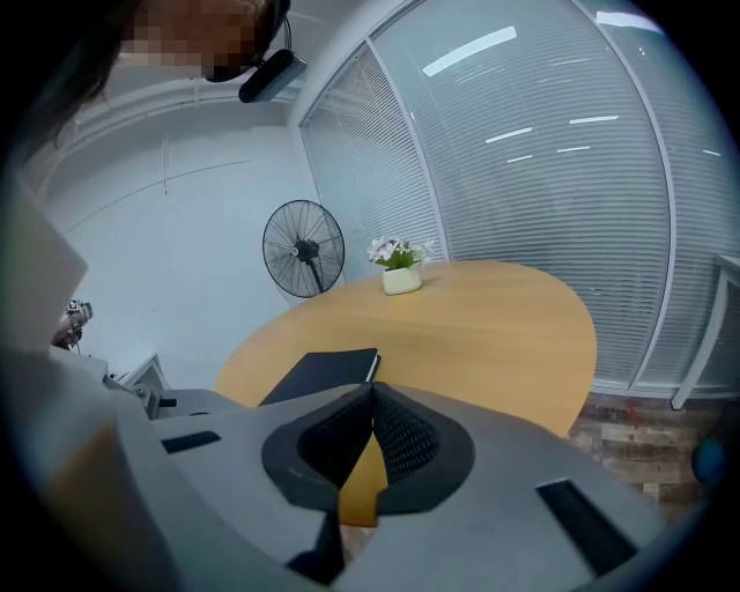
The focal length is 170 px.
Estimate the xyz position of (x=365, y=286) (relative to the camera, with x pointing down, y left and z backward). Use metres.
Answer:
(-0.033, 0.037, -0.794)

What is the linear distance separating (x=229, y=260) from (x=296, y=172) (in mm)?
1157

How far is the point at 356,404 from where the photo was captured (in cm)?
9.1

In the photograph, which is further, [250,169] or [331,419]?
[250,169]

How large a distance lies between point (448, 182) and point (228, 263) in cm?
178.1

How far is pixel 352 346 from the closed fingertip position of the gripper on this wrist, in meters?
0.23

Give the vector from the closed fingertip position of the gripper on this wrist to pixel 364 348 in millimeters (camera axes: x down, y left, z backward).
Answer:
(47, 10, -199)

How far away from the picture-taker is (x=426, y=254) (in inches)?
19.98

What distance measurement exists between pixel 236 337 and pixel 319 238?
1.18 metres

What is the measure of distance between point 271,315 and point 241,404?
1531mm

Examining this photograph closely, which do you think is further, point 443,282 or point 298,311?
point 298,311

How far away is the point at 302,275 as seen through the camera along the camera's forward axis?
1.42m

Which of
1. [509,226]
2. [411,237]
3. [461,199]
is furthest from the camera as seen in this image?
[411,237]

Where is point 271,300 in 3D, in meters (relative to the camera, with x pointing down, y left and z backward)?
(0.064, 0.985, -1.529)

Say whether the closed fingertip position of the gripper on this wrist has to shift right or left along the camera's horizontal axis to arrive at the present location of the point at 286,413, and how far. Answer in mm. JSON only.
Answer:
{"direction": "left", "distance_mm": 33}

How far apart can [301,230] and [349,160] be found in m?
0.68

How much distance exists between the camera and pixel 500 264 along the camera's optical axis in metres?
0.55

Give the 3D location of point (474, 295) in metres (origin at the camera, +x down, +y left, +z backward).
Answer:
(0.005, -0.238, -0.379)

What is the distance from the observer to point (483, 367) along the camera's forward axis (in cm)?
18.6

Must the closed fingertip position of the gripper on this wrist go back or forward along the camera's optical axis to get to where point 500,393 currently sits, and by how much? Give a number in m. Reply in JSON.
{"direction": "forward", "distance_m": 0.038}

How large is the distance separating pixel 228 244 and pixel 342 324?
1.57 meters

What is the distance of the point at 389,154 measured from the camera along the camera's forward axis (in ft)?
3.01

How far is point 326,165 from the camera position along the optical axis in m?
1.33

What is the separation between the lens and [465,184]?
28.13 inches

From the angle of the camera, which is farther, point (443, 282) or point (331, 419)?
point (443, 282)

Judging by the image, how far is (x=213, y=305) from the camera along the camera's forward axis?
121.1cm

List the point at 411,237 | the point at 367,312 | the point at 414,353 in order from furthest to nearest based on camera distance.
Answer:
the point at 411,237, the point at 367,312, the point at 414,353
